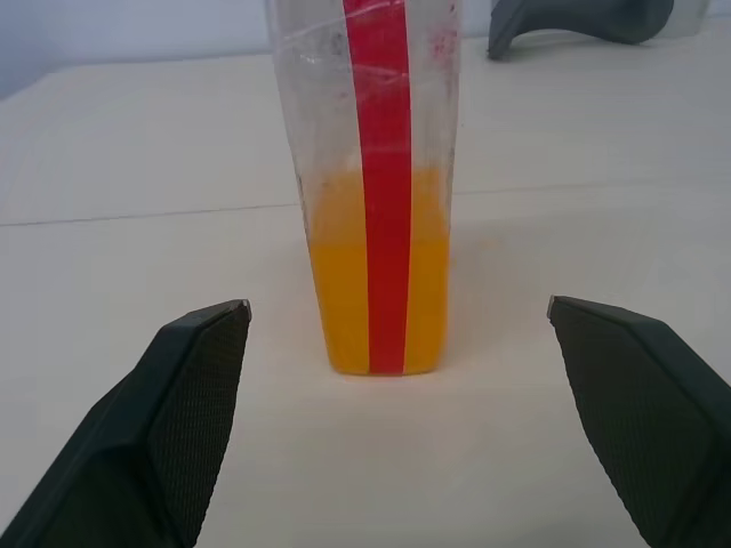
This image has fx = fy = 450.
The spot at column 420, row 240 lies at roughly 0.132 meters from the camera.
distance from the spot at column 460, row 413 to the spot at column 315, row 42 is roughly 0.116 meters
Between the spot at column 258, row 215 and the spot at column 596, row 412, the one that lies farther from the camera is the spot at column 258, row 215.
